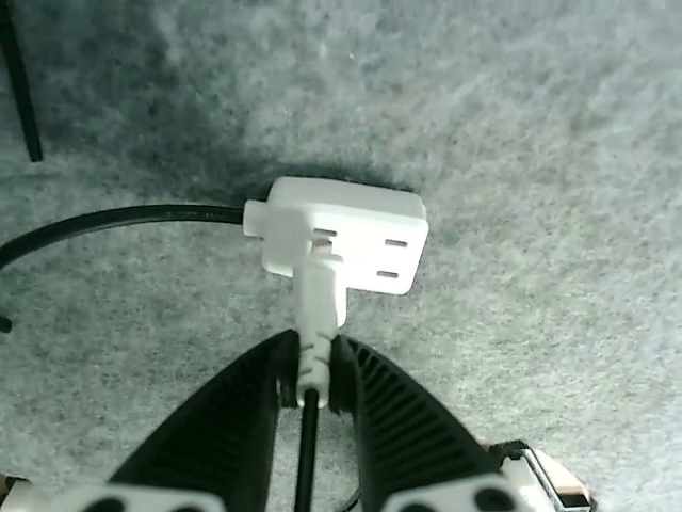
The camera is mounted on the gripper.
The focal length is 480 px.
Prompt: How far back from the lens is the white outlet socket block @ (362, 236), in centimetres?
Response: 14.0 cm or so.

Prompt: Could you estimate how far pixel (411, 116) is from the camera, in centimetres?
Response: About 13.0 cm.

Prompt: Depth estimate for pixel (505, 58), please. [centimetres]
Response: The depth is 12.4 cm.

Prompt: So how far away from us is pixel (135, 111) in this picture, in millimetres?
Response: I'd estimate 124 mm.

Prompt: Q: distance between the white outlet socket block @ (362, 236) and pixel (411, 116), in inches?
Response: Roughly 1.4 in in a straight line.

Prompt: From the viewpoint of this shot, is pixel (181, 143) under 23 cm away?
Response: Yes

